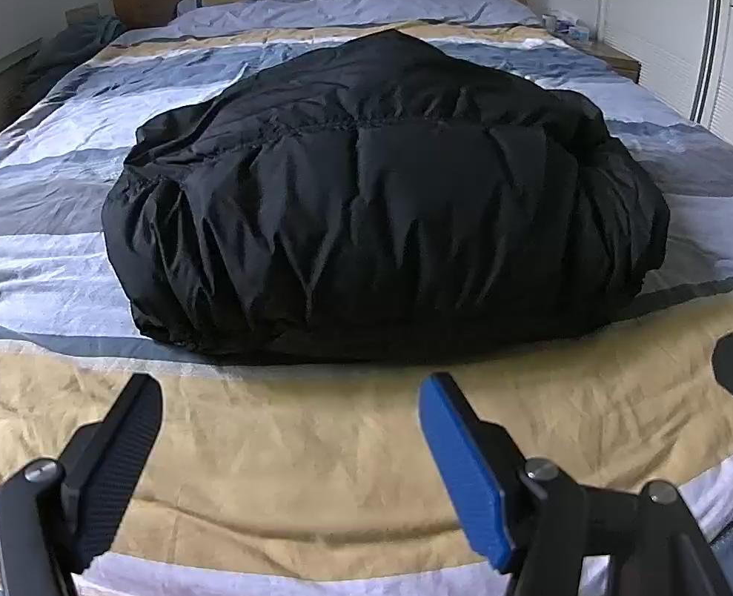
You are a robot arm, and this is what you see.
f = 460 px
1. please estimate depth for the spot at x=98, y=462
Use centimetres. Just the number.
7.6
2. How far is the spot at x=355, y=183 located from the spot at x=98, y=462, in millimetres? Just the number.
259
